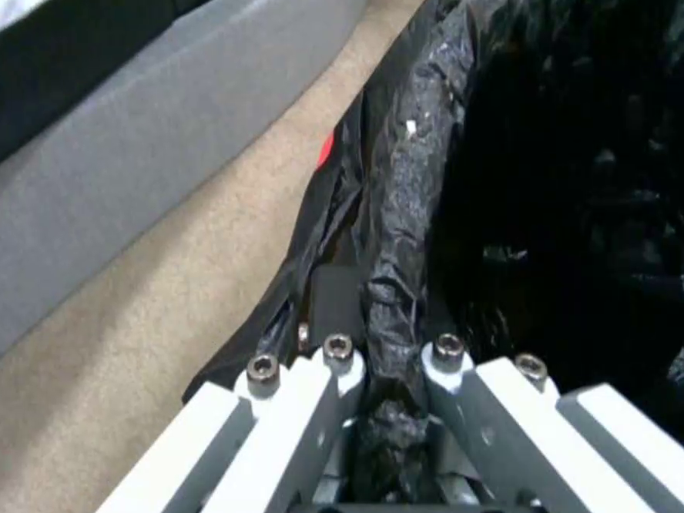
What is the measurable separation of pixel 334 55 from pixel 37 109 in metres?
0.560

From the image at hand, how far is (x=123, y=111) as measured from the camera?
43.8 centimetres

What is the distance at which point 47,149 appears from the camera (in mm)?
380

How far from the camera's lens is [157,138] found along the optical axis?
491mm

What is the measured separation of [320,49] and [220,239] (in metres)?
0.362

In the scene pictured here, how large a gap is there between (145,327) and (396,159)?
0.463 metres

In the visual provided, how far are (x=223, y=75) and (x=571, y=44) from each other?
0.482m

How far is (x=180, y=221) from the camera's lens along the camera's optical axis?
56.3 cm

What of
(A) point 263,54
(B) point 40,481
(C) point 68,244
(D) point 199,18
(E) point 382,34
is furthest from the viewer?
(E) point 382,34

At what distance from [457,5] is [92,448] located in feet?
1.547

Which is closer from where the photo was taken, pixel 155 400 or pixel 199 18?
pixel 155 400

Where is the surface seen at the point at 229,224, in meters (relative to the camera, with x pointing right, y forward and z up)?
(-0.171, 0.570, 0.037)

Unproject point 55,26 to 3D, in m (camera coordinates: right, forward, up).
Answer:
(-0.262, 0.336, 0.158)

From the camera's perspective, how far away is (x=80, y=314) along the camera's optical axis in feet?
1.553

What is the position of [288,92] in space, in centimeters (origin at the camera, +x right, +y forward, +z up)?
(-9.8, 68.6, 22.5)

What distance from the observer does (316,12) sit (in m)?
0.675

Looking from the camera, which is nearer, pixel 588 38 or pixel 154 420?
pixel 588 38

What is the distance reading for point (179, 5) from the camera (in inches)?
18.84

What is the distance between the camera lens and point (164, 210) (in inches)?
21.82

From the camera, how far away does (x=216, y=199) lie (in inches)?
23.24

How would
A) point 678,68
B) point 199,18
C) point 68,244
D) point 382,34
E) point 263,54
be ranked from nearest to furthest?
point 678,68 → point 68,244 → point 199,18 → point 263,54 → point 382,34

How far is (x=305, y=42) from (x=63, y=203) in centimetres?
43.5

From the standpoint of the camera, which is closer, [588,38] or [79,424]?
[588,38]
